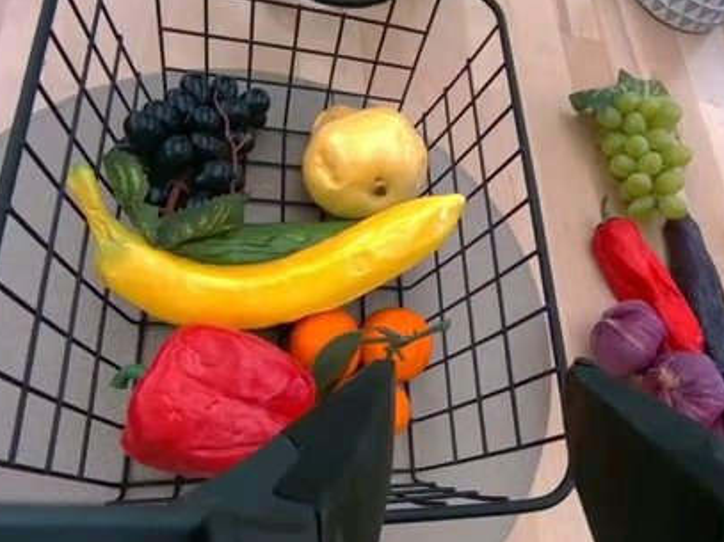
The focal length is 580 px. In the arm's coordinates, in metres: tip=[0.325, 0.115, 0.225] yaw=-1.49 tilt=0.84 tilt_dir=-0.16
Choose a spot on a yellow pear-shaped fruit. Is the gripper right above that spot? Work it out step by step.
Yellow pear-shaped fruit: pixel (362, 159)
Where the gripper would land: (334, 497)
Error right in the image ≈ -0.005 m (as if seen from straight overhead; perspective puts the point's pixel right of the landing spot)
Error up in the image ≈ 0.179 m
Image right, in the arm's axes = (cos(yaw), sin(yaw)) = (cos(-1.49), sin(-1.49)) = (0.081, -0.997)
Image up, in the arm's axes = (-sin(yaw), cos(yaw)) = (0.997, 0.081)
Move = error right × image right + error up × image up = -0.005 × (0.081, -0.997) + 0.179 × (0.997, 0.081) = (0.178, 0.019) m
Goal = tip + move = (0.325, 0.115) + (0.178, 0.019) = (0.503, 0.134) m
Distance to move = √(0.178² + 0.019²) = 0.179 m
Lined up (within 0.02 m)? 0.179 ≥ 0.02, so no
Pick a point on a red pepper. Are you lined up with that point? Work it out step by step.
Red pepper: pixel (216, 398)
Where the gripper would land: (334, 497)
Error right in the image ≈ -0.063 m
Error up in the image ≈ 0.032 m
Image right, in the arm's axes = (cos(yaw), sin(yaw)) = (cos(-1.49), sin(-1.49)) = (0.081, -0.997)
Image up, in the arm's axes = (-sin(yaw), cos(yaw)) = (0.997, 0.081)
Move = error right × image right + error up × image up = -0.063 × (0.081, -0.997) + 0.032 × (0.997, 0.081) = (0.027, 0.065) m
Goal = tip + move = (0.325, 0.115) + (0.027, 0.065) = (0.352, 0.180) m
Distance to move = √(0.027² + 0.065²) = 0.070 m
Lined up (within 0.02 m)? 0.070 ≥ 0.02, so no
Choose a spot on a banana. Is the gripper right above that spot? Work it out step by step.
Banana: pixel (280, 269)
Where the gripper would land: (334, 497)
Error right in the image ≈ -0.042 m
Error up in the image ≈ 0.097 m
Image right, in the arm's axes = (cos(yaw), sin(yaw)) = (cos(-1.49), sin(-1.49)) = (0.081, -0.997)
Image up, in the arm's axes = (-sin(yaw), cos(yaw)) = (0.997, 0.081)
Move = error right × image right + error up × image up = -0.042 × (0.081, -0.997) + 0.097 × (0.997, 0.081) = (0.093, 0.050) m
Goal = tip + move = (0.325, 0.115) + (0.093, 0.050) = (0.418, 0.165) m
Distance to move = √(0.093² + 0.050²) = 0.106 m
Lined up (within 0.02 m)? 0.106 ≥ 0.02, so no
